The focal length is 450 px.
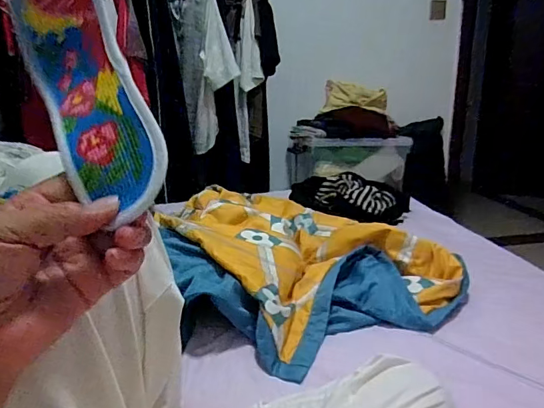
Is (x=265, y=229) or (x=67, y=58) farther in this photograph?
(x=265, y=229)

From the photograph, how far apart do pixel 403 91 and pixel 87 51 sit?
234.0 centimetres

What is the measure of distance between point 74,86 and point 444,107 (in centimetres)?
239.9

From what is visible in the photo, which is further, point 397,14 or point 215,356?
point 397,14

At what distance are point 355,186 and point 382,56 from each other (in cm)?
121.3

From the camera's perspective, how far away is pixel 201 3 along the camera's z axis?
1743mm

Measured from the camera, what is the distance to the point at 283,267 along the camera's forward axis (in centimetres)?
89.2

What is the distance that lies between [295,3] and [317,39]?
0.212 metres

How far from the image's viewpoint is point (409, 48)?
2344mm

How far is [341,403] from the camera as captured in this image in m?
0.549

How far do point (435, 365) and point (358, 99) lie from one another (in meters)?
1.578

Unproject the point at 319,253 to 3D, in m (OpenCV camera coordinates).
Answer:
(0.112, 0.116, 1.045)

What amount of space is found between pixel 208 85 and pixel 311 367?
132.3 centimetres

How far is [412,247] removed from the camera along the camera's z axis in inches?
37.88

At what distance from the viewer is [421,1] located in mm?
2240

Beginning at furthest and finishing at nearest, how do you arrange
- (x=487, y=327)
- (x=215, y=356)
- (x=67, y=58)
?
(x=487, y=327)
(x=215, y=356)
(x=67, y=58)

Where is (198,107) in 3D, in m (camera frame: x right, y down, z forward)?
(-0.306, -0.403, 1.854)

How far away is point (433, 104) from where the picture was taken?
94.89 inches

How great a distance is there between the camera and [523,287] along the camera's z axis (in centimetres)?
102.7

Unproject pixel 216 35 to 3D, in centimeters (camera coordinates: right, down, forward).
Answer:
(-21.4, -64.8, 171.6)

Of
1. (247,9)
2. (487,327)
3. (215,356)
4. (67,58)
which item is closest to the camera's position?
(67,58)

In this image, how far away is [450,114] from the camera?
95.01 inches

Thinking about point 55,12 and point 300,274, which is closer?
point 55,12
